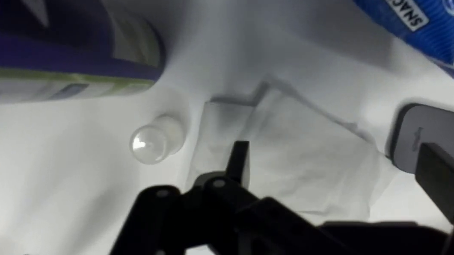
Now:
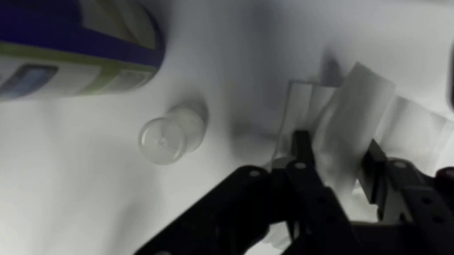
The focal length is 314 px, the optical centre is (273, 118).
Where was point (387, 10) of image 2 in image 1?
[351, 70]
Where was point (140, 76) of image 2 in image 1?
[142, 86]
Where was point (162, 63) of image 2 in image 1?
[161, 75]
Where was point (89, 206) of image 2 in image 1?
[71, 185]
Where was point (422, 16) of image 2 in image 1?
[377, 81]
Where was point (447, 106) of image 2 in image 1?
[385, 154]
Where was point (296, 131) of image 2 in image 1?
moved
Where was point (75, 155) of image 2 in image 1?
[68, 139]
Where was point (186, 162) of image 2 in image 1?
[164, 162]
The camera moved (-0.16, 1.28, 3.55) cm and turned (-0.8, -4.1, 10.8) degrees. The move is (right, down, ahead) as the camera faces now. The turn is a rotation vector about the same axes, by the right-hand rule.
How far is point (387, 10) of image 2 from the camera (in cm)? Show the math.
Same point in image 1: (351, 70)
Lens distortion: small
With the camera's turn undone = (351, 70) rotated by (0.8, 4.1, -10.8) degrees = (364, 48)
Disparity in y = 48 - 10 = 38 px
Pixels from centre = 48 - 118 = -70 px
Depth = (focal length * move down - pixels from centre * move ahead) / disparity = (314 * 1.28 - (-70) * 3.55) / 38 = (401.92 - (-248.5)) / 38 = 650.42 / 38 = 17.1 cm
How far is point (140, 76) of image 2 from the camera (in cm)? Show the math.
Same point in image 1: (142, 86)
Lens distortion: small
With the camera's turn undone = (142, 86) rotated by (0.8, 4.1, -10.8) degrees = (163, 105)
Disparity in y = 105 - 76 = 29 px
Pixels from centre = 105 - 118 = -13 px
Depth = (focal length * move down - pixels from centre * move ahead) / disparity = (314 * 1.28 - (-13) * 3.55) / 29 = (401.92 - (-46.15)) / 29 = 448.07 / 29 = 15.5 cm
